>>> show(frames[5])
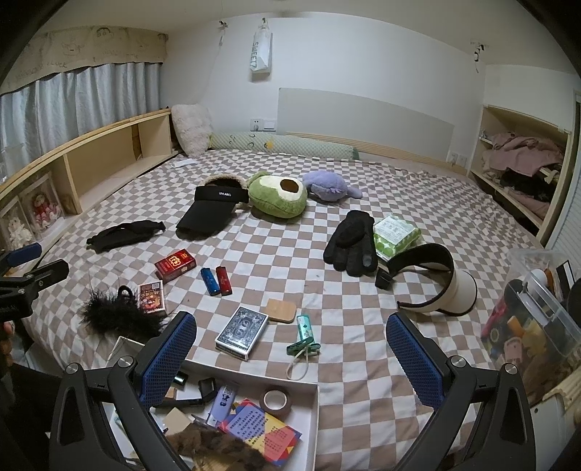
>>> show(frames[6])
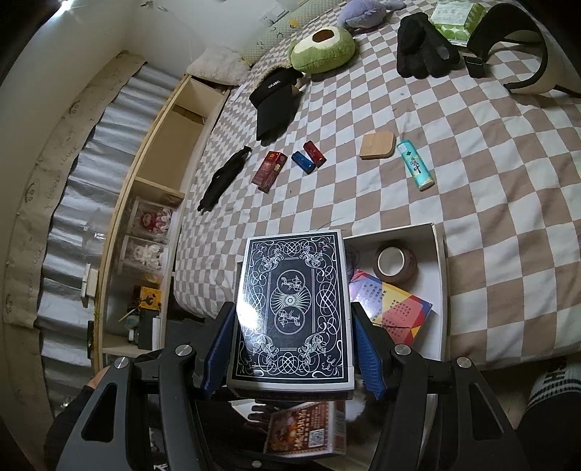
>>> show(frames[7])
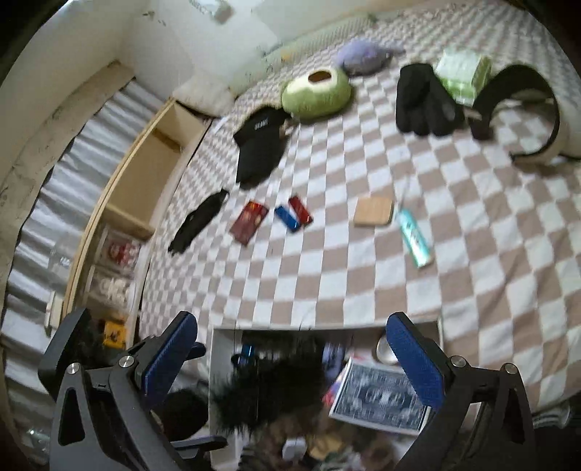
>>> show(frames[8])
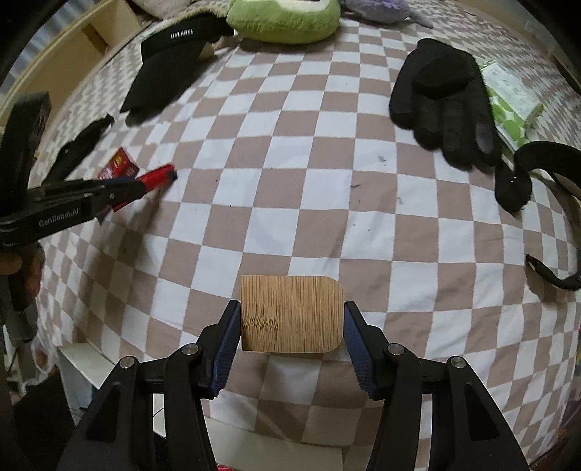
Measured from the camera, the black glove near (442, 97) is sixteen centimetres away.
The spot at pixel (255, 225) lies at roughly eighteen centimetres from the camera.
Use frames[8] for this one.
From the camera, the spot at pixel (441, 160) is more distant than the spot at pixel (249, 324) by five centimetres.
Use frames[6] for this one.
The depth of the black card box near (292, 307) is eleven centimetres.
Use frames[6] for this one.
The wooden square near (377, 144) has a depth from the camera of twenty-eight centimetres.
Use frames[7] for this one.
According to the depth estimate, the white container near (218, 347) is thirty-two centimetres from the camera.
